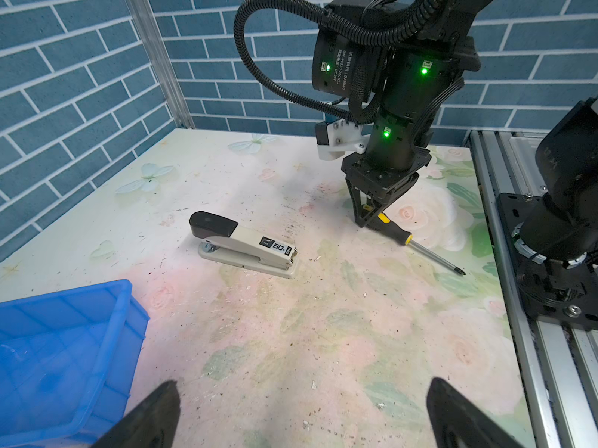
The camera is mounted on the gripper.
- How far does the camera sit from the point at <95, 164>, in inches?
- Estimated at 21.4 inches.
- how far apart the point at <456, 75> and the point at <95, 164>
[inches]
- That's roughly 25.6 inches.
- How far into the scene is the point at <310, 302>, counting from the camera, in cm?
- Around 29.6 centimeters.
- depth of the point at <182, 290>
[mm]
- About 328 millimeters from the camera.
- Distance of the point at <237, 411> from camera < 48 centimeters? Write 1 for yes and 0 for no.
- 1
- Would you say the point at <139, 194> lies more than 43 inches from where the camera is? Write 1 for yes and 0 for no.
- 0
